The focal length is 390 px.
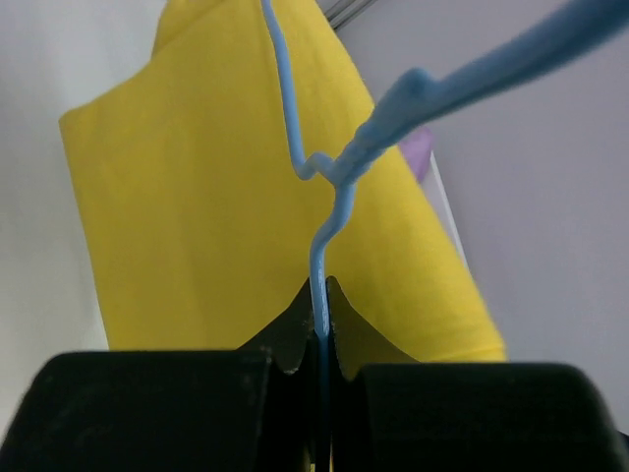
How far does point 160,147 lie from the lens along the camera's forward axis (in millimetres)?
218

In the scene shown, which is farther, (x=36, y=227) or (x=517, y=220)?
(x=517, y=220)

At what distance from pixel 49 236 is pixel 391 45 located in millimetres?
601

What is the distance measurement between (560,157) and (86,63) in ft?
2.027

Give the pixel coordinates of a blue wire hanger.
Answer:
[316, 167]

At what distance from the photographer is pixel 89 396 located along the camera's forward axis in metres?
0.032

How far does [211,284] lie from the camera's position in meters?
0.200

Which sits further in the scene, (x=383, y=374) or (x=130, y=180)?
(x=130, y=180)

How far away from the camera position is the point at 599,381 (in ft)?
1.743

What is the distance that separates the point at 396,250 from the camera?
0.487ft

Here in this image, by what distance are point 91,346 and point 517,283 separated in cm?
58.3

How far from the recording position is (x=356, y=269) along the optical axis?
150mm

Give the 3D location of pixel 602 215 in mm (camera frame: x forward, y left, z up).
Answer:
(494, -368, 27)

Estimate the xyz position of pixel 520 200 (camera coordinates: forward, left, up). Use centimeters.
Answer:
(56.5, -29.7, 5.4)

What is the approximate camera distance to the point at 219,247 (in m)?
0.201

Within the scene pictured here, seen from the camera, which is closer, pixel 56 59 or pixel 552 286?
pixel 56 59

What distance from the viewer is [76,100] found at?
1.447 ft

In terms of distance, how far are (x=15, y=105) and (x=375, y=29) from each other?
22.30 inches
